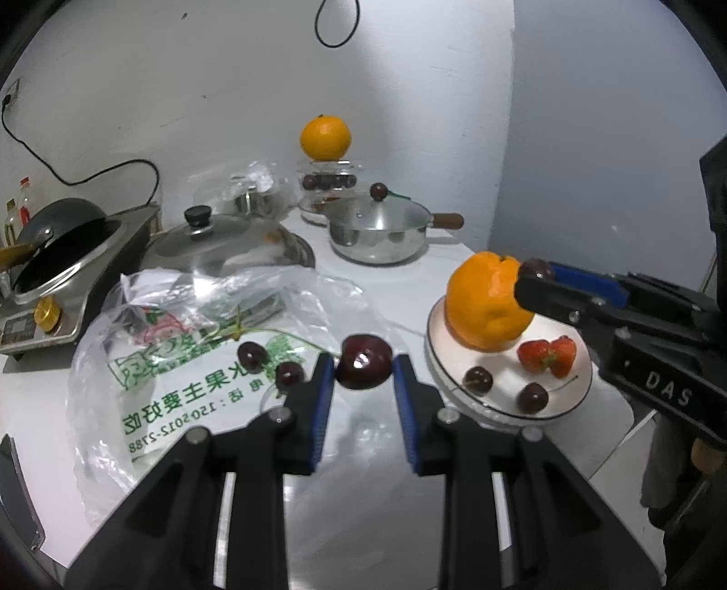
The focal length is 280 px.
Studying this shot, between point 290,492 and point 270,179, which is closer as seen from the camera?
point 290,492

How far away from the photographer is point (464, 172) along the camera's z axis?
71.9 centimetres

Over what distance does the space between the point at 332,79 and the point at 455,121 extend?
0.34 metres

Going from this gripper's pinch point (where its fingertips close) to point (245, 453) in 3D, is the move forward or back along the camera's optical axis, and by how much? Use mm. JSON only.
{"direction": "back", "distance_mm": 71}

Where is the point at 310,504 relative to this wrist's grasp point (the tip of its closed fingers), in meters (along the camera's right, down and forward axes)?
(-0.035, 0.110, 0.018)

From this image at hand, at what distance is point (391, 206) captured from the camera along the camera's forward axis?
0.45 meters

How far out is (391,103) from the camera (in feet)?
1.83

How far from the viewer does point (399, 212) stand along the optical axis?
0.45 meters

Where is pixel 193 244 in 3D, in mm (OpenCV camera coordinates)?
(-224, -65, 318)

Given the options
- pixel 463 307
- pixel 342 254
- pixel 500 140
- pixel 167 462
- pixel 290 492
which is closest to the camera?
pixel 167 462

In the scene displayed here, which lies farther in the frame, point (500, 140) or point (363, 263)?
point (500, 140)

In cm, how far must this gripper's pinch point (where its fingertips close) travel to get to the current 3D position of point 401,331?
17.3

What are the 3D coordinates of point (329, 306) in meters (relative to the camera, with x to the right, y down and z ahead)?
(-0.028, 0.011, 0.244)

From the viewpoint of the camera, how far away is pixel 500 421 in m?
0.20

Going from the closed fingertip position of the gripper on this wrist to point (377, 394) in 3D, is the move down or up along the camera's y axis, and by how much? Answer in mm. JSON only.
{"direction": "down", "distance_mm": 50}

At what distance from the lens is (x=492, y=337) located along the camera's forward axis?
0.23 meters

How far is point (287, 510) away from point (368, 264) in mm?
337

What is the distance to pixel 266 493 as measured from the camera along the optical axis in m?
0.05

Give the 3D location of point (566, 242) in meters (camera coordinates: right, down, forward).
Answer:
(0.379, -0.095, 0.408)

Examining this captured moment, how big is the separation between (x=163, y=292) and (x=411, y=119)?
0.66m

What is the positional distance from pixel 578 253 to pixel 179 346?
610mm

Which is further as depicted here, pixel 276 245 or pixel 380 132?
pixel 380 132

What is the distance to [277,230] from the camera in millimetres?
398

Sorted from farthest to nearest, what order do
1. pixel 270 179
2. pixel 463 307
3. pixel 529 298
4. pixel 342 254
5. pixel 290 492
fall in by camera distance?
pixel 270 179 → pixel 342 254 → pixel 463 307 → pixel 290 492 → pixel 529 298

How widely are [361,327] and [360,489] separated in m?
0.13

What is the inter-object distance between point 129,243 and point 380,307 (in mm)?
403

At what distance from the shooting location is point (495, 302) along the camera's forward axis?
221 millimetres
